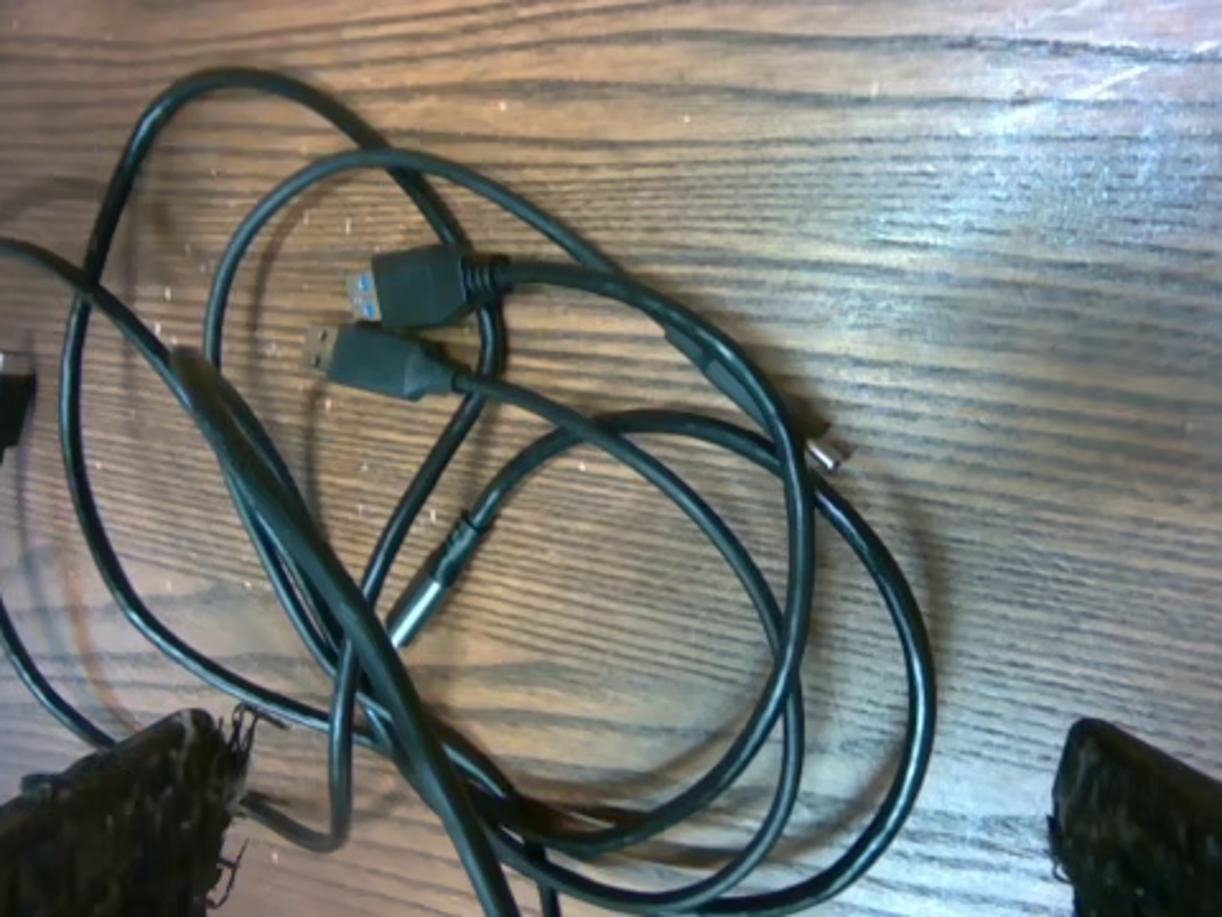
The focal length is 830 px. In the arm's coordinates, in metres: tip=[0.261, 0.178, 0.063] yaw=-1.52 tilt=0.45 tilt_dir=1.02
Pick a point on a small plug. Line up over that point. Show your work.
Small plug: pixel (11, 378)
Where the gripper would land: (788, 583)
Gap right in the image ≈ -0.237 m
Gap up in the image ≈ 0.028 m
Image right, in the arm's axes = (cos(yaw), sin(yaw)) = (cos(-1.52), sin(-1.52)) = (0.051, -0.999)
Image up, in the arm's axes = (-sin(yaw), cos(yaw)) = (0.999, 0.051)
Move = gap right × image right + gap up × image up = -0.237 × (0.051, -0.999) + 0.028 × (0.999, 0.051) = (0.016, 0.238) m
Goal = tip + move = (0.261, 0.178) + (0.016, 0.238) = (0.277, 0.416) m
Length of the move = √(0.016² + 0.238²) = 0.239 m
Already lined up (within 0.02 m)? 0.239 ≥ 0.02, so no
